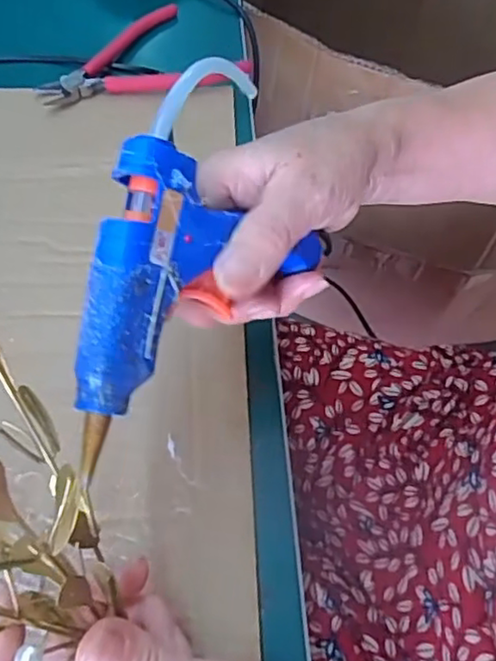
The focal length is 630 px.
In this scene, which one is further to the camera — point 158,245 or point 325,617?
point 325,617

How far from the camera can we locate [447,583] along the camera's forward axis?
40.4 cm

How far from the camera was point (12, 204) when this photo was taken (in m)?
0.402

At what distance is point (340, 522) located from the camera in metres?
0.478

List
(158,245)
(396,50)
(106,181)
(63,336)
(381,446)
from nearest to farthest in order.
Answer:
(158,245)
(63,336)
(106,181)
(381,446)
(396,50)

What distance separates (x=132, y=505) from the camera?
0.331 meters

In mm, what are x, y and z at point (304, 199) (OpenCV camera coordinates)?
(22, -54, 252)

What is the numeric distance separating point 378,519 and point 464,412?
0.320 ft

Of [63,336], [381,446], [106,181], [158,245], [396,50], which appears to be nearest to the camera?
[158,245]

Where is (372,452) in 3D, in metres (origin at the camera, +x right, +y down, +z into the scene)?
(0.088, 0.084, 0.489)

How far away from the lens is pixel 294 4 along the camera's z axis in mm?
998

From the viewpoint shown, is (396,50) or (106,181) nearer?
(106,181)

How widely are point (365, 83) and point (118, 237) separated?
38.5 cm

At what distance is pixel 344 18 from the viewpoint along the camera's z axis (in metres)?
1.034

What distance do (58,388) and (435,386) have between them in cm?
28.8

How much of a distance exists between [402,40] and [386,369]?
78.8cm

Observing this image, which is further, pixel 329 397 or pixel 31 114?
pixel 329 397

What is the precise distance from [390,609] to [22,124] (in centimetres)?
40.5

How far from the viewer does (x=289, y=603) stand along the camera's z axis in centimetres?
32.5

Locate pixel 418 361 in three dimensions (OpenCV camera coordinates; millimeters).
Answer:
(132, 20, 520)

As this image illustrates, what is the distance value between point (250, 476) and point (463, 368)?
0.242m

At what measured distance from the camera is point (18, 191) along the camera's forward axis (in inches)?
16.04

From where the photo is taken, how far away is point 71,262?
0.388 metres
